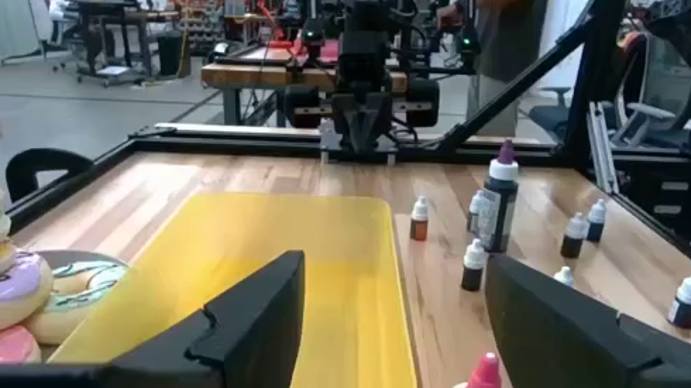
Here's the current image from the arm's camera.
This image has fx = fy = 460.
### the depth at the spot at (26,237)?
about 47 centimetres

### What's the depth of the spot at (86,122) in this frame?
about 330 centimetres

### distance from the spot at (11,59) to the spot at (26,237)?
about 485 centimetres

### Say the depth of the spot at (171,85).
about 443 centimetres

